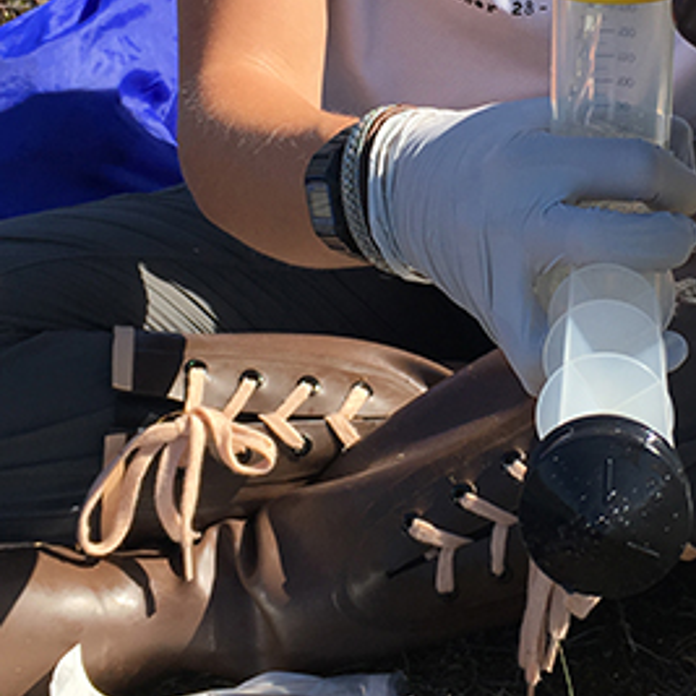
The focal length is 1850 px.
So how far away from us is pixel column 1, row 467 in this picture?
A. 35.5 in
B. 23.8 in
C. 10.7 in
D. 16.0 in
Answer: A.
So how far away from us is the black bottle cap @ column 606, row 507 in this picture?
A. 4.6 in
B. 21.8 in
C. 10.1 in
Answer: B.
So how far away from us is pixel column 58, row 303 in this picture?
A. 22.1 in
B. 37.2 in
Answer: B.
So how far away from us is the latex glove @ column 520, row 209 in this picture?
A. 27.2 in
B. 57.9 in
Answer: A.
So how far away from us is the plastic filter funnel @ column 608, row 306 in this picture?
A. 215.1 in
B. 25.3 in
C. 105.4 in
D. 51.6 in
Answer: B.
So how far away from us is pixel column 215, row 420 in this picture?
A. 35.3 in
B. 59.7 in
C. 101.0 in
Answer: A.
